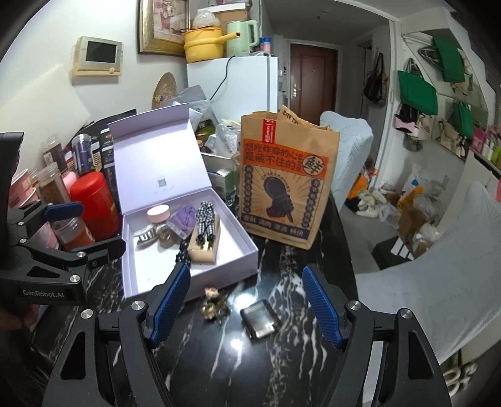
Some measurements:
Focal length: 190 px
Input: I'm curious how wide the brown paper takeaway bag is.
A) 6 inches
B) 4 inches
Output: A
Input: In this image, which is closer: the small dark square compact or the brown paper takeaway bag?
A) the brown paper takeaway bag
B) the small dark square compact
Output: B
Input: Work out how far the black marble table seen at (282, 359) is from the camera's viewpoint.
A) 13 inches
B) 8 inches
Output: B
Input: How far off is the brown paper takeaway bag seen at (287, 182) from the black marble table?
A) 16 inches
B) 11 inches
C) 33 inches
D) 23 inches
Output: B
